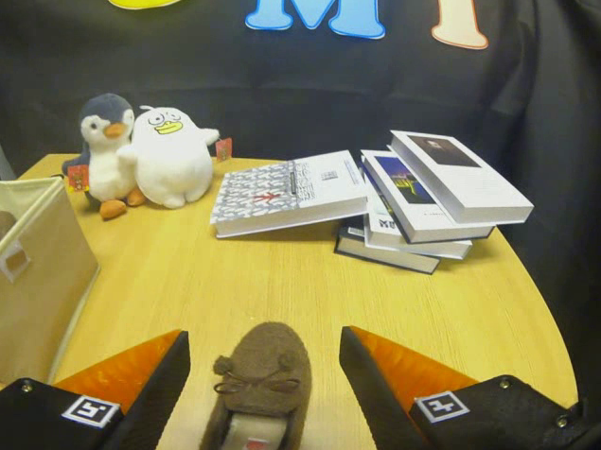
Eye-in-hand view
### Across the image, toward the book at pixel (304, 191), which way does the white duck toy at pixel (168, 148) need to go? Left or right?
right

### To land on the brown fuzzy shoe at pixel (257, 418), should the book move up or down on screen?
down

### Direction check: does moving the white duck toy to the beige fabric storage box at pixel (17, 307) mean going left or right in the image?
left

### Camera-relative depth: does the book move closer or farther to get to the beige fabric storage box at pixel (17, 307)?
closer

